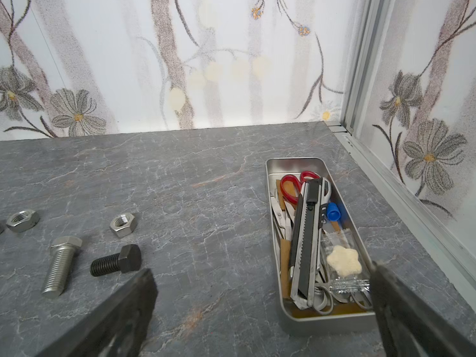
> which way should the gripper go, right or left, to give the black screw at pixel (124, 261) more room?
Right.
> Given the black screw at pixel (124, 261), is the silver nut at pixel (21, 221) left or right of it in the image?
Left.
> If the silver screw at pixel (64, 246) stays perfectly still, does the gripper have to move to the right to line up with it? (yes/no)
No.
